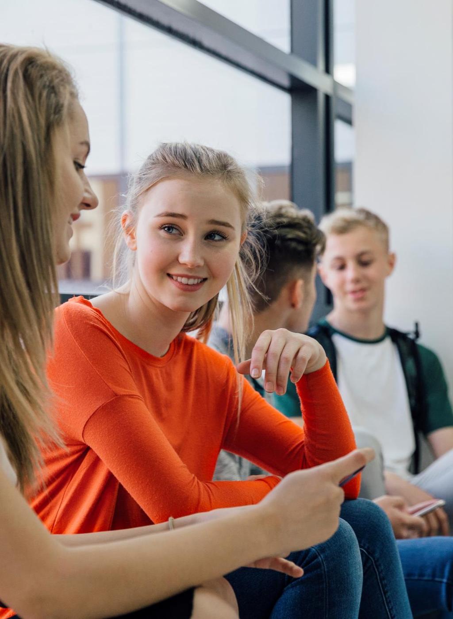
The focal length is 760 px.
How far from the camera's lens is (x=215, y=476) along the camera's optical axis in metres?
1.44

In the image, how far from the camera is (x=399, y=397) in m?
2.31

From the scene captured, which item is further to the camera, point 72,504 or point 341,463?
point 72,504

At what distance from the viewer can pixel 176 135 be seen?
56.7 inches

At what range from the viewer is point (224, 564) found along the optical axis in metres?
0.78

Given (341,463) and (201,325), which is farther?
(201,325)

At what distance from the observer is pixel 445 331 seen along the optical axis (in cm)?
250

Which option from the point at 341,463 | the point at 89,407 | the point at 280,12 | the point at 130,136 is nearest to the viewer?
the point at 341,463

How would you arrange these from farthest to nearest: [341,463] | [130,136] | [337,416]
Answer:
[130,136], [337,416], [341,463]

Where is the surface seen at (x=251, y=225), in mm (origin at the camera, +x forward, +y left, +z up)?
(1464, -47, 162)

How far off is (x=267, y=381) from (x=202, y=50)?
132cm

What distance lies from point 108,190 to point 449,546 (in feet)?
6.54

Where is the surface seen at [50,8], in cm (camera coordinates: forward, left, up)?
(161, 37, 64)

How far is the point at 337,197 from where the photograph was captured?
3.35 metres

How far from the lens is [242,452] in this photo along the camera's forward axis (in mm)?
1358

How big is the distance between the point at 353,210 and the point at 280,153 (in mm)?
641

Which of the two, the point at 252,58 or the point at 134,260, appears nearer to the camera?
the point at 134,260

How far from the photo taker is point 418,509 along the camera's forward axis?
1.84m

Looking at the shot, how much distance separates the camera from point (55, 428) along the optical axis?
102 cm

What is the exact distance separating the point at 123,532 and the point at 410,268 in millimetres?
1784

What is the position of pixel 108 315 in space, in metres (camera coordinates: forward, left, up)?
(1.20, 0.19, -0.01)

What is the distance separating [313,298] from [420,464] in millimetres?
802

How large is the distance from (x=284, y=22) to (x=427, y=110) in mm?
615
